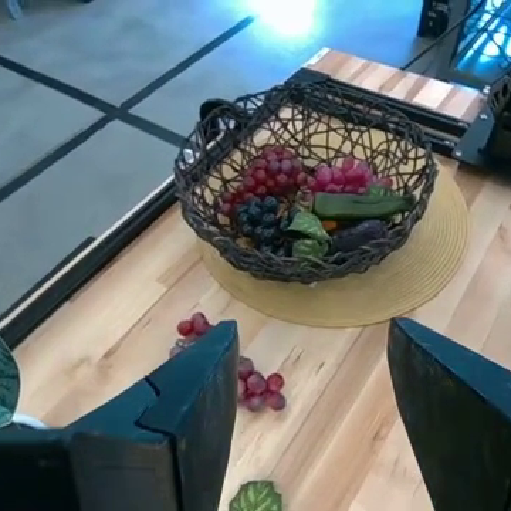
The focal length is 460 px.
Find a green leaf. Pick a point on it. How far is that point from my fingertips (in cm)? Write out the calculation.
Where the fingertips would meet: pixel (312, 340), depth ≈ 11.0 cm
Green leaf: pixel (304, 224), depth ≈ 50.8 cm
Forward = object depth − fingertip depth = 50.8 − 11.0 = 39.8 cm
Right of the fingertips ≈ 2.8 cm
Down from the fingertips ≈ -5.7 cm
Total distance = √(forward² + right² + down²) = √(39.8² + 2.8² + (-5.7)²) = 40.3 cm
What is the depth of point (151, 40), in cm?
269.2
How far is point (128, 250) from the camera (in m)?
0.616
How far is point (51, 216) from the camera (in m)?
1.836
